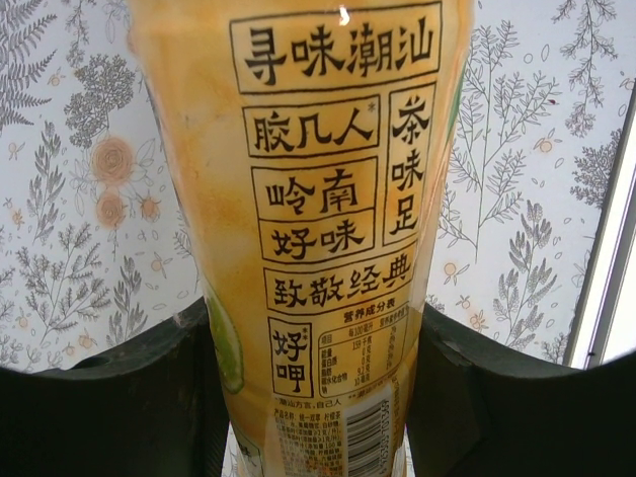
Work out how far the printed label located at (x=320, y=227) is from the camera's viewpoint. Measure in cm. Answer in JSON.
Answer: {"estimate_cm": 6.1}
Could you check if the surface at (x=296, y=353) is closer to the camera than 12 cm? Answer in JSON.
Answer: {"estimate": true}
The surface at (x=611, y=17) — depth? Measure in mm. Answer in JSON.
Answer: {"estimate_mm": 266}
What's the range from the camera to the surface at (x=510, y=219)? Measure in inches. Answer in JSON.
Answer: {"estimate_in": 11.1}
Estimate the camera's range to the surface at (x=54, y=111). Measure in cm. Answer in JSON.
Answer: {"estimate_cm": 34.6}
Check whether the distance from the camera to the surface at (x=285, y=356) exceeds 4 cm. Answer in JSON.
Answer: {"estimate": true}
